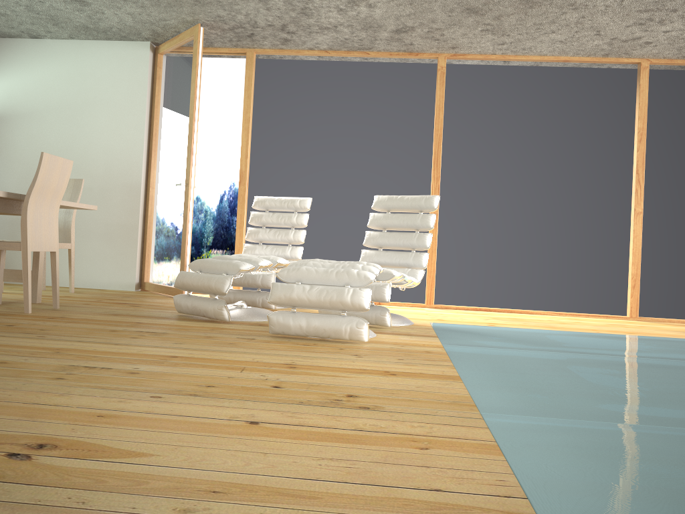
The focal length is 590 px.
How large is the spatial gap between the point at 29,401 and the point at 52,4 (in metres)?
4.37

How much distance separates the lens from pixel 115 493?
3.76 feet

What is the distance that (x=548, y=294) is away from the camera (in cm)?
559

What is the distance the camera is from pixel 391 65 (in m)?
5.77

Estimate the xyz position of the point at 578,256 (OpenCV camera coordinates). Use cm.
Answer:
(222, 16, 557)

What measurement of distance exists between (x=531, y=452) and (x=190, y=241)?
4.16 m

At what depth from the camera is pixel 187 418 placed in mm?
1664

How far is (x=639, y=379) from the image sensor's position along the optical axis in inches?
103

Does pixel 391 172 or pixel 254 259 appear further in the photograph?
pixel 391 172

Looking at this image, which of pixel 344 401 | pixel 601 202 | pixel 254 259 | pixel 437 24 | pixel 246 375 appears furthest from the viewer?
pixel 601 202

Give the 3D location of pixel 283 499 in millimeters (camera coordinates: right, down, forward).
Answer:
(-115, 510, 1161)

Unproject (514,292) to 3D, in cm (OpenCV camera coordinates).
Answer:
(163, 50, 561)

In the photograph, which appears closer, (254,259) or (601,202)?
(254,259)

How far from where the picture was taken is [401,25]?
5059 millimetres

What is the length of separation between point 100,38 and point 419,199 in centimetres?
360

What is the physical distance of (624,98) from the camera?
5577mm

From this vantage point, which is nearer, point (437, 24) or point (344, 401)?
point (344, 401)

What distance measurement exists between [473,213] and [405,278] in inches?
73.2

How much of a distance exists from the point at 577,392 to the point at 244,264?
2234 millimetres

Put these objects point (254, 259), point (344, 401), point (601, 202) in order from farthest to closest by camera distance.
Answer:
1. point (601, 202)
2. point (254, 259)
3. point (344, 401)

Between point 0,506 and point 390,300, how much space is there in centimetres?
477

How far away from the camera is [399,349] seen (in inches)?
121

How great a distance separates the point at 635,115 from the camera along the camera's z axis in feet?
18.3
